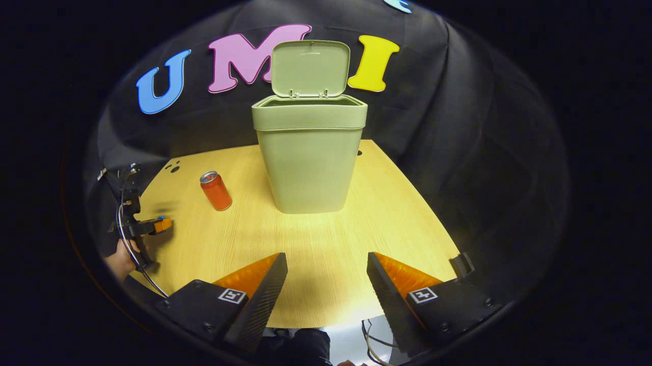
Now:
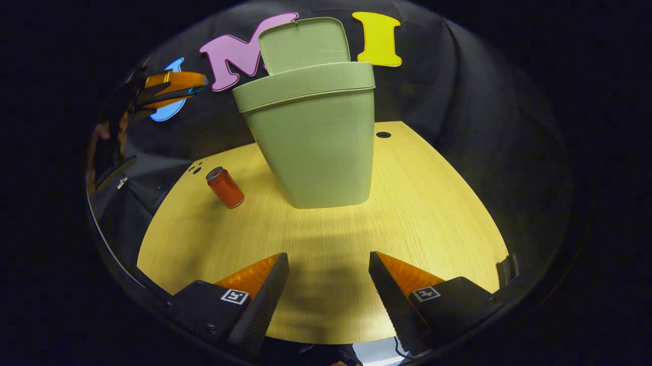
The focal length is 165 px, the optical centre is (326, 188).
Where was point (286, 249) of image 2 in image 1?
[279, 250]
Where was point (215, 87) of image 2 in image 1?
[211, 89]
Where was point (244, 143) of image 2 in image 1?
[228, 146]
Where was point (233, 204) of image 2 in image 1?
[222, 207]
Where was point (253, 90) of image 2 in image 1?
[272, 116]
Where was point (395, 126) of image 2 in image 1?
[366, 145]
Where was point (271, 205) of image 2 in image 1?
[260, 210]
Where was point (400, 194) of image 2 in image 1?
[368, 205]
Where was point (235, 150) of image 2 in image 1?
[217, 152]
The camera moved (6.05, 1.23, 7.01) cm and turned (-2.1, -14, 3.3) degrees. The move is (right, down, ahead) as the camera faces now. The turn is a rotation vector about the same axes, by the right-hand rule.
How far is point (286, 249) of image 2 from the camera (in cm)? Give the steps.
Same point in image 1: (279, 250)
Lens distortion: too large to triangulate
Estimated depth ≈ 27.5 cm
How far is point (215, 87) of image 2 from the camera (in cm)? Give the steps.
Same point in image 1: (211, 89)
Lens distortion: too large to triangulate
Estimated depth ≈ 37.3 cm
